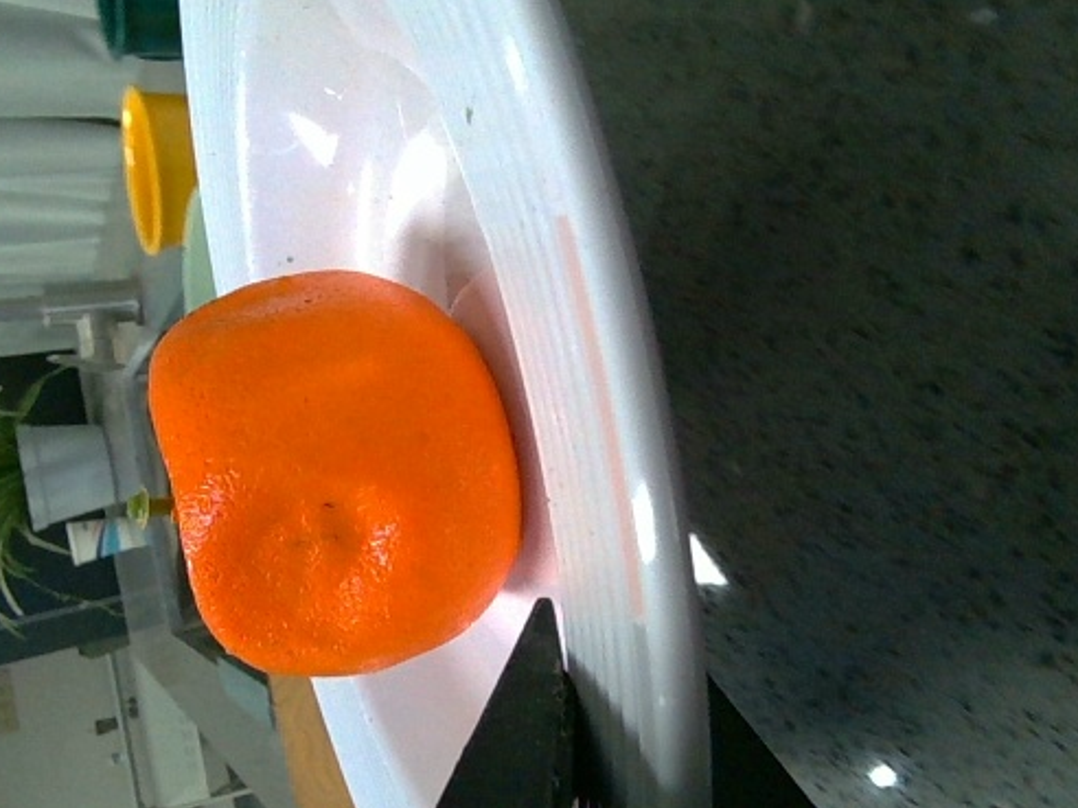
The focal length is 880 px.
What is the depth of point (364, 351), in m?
0.138
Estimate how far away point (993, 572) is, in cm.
14.7
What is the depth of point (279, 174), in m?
0.197
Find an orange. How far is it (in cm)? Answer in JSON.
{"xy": [329, 419], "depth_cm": 13.3}
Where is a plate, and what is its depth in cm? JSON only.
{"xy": [393, 117], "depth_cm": 16.5}
